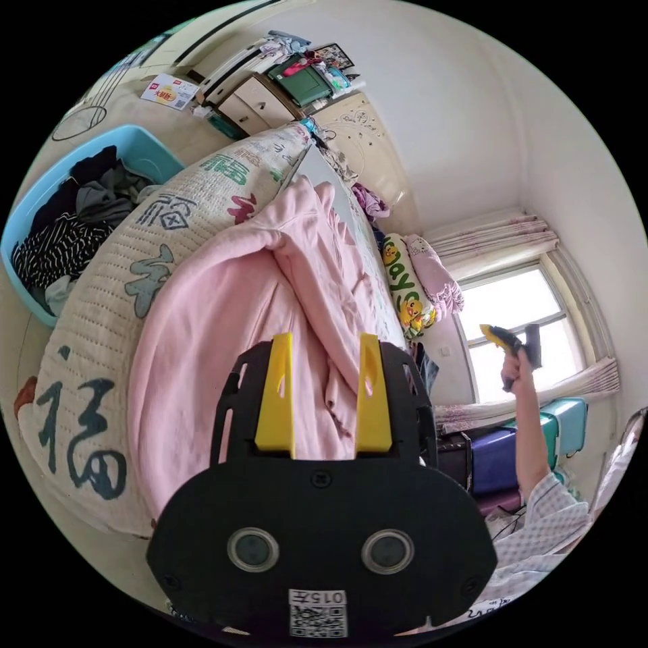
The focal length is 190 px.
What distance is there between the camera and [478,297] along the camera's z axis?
6.279ft

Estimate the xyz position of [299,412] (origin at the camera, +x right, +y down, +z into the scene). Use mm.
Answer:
(-33, 101, 219)

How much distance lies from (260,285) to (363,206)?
1.931m

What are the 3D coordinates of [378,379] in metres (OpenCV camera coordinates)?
(0.025, 0.023, 0.086)

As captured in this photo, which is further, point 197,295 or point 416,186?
point 416,186

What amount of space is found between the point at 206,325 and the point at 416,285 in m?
1.594

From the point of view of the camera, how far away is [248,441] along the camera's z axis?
2.42 inches

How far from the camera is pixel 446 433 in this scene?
1.244 meters

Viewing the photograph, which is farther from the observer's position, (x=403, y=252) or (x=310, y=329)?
(x=403, y=252)

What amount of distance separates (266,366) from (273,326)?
13.6 centimetres

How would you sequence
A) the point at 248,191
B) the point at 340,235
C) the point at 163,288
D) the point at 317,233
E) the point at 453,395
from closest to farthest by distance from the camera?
the point at 163,288 → the point at 248,191 → the point at 317,233 → the point at 340,235 → the point at 453,395

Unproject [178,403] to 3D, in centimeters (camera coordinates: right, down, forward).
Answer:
(-11.7, 5.8, 11.6)

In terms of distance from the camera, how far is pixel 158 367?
4.28 inches

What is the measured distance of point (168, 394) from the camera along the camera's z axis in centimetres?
11.0

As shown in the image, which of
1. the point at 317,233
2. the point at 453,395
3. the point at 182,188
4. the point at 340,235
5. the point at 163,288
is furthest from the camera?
the point at 453,395

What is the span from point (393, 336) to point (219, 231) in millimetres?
1020

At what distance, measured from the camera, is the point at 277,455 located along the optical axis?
60 millimetres

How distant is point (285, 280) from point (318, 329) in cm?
8.7

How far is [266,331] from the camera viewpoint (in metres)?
0.212

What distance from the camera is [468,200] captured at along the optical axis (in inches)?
66.35

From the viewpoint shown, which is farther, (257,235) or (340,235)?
(340,235)

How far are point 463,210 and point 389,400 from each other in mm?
3018

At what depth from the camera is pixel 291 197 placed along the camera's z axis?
326mm
